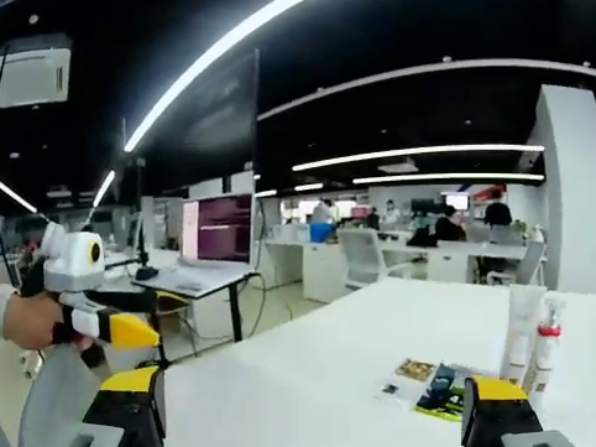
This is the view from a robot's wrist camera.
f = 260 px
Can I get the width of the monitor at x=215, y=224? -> I'd say 204 mm.
